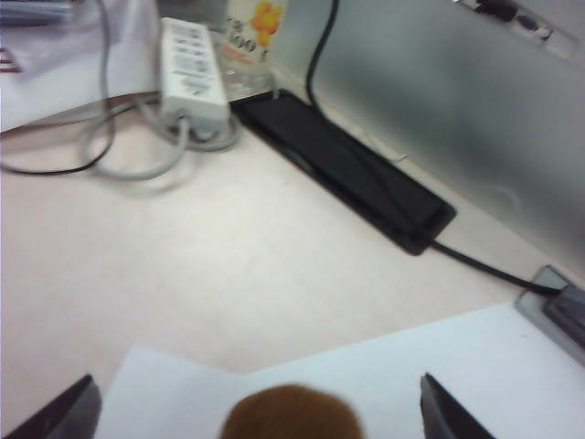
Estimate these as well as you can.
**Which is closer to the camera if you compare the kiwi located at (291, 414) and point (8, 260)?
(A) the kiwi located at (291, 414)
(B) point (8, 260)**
A

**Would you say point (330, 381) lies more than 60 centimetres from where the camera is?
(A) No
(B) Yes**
A

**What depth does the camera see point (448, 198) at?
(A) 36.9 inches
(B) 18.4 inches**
B

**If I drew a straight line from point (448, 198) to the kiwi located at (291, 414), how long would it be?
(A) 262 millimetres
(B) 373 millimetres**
B

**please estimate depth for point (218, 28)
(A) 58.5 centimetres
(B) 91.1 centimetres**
A

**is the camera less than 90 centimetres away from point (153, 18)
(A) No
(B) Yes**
B

